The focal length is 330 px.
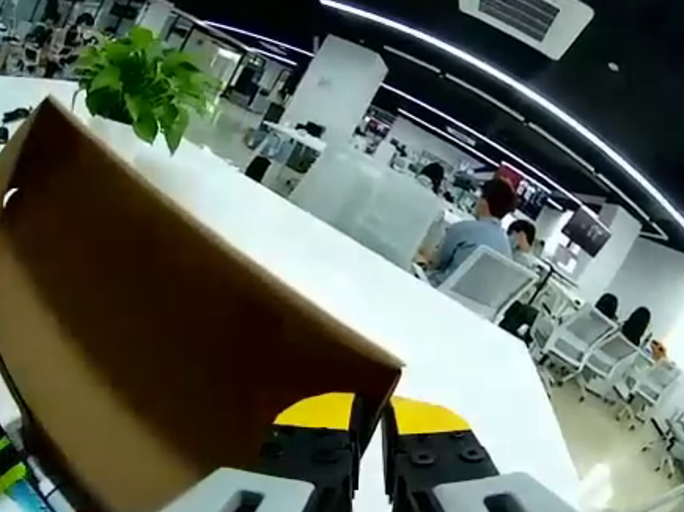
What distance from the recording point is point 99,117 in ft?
1.635

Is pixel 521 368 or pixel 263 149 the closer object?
pixel 521 368

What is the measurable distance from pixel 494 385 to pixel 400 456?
658mm

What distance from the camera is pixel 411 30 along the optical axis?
123.19 inches

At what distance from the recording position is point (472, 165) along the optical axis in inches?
179.92

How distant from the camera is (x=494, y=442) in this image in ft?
1.442

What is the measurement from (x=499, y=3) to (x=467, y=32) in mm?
1010

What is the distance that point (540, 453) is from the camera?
0.447m

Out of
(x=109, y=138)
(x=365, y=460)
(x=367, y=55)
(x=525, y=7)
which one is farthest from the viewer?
(x=367, y=55)

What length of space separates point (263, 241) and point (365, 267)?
29.0cm

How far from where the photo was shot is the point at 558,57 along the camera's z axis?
73.66 inches

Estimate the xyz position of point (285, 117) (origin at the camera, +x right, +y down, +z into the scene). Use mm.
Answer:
(-853, -2045, 4540)

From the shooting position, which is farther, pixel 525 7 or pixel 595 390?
pixel 595 390

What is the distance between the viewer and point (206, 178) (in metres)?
0.889

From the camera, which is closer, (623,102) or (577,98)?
(623,102)

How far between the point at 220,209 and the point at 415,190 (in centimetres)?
62.6

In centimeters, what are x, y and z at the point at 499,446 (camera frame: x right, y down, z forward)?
(25.3, 31.8, 43.3)

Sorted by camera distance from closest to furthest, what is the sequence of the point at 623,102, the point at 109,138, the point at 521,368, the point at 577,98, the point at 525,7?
the point at 109,138 → the point at 521,368 → the point at 525,7 → the point at 623,102 → the point at 577,98

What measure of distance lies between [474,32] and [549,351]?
10.071 ft

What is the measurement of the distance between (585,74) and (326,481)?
130.92 inches

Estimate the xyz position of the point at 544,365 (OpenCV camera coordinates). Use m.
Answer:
(2.260, 1.258, 3.077)

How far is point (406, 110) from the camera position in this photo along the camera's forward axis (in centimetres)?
452.7

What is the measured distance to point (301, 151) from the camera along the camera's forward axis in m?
4.146
